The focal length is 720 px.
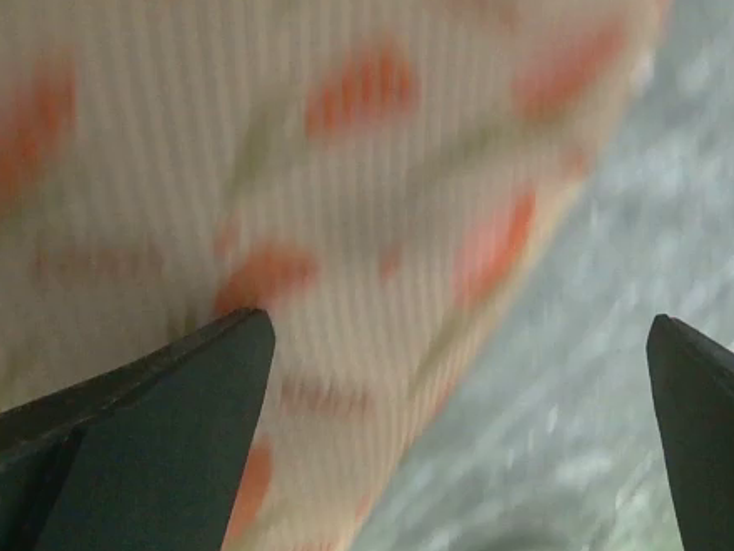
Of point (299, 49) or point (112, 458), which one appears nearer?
point (112, 458)

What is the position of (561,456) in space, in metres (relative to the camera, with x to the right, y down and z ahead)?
(0.078, 0.073, 0.284)

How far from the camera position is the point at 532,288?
21.7cm

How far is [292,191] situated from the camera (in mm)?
138

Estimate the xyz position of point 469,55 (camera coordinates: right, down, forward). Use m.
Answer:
(0.020, -0.043, 0.136)

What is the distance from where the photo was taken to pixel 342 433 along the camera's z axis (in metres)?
0.182

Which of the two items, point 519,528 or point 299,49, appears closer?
point 299,49

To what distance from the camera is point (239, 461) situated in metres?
0.142

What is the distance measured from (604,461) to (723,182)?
0.135 metres

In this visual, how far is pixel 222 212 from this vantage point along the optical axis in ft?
0.439

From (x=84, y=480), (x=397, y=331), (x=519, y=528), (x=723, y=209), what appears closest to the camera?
(x=84, y=480)

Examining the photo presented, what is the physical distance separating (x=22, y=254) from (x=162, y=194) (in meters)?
0.024

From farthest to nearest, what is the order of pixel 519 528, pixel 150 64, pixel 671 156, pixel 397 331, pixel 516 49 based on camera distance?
pixel 519 528
pixel 671 156
pixel 397 331
pixel 516 49
pixel 150 64

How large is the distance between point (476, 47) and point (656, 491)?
0.977ft

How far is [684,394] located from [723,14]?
0.131 meters

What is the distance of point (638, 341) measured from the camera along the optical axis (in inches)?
10.47

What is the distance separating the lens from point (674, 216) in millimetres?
233

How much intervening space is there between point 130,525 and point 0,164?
57 mm

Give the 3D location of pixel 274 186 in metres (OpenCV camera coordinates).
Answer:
(-0.016, -0.016, 0.135)

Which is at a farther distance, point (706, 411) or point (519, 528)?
point (519, 528)

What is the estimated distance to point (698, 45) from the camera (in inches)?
7.59

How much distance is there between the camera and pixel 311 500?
19.2cm

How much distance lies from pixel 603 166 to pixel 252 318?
0.114 m
